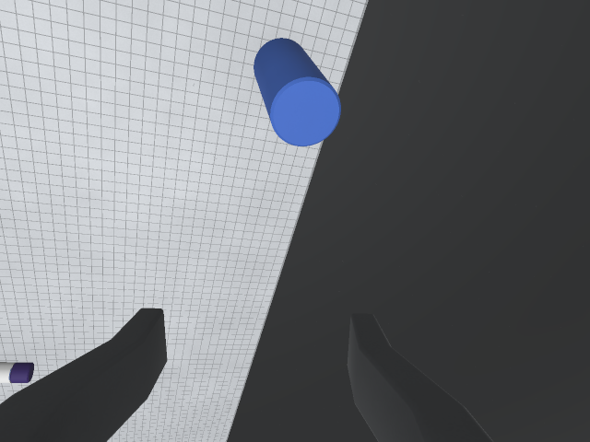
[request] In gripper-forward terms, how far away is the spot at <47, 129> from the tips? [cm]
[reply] Roughly 13.4 cm ahead of the tips.
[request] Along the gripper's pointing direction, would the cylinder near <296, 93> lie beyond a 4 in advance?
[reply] No.
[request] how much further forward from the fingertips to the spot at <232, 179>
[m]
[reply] 0.172 m forward.
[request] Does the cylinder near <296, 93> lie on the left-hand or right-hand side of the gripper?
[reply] That's right.
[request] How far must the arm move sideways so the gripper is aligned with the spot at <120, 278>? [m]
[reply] My estimate is 0.136 m to the left.
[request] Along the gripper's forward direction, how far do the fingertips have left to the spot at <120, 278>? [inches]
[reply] 7.3 in or so.
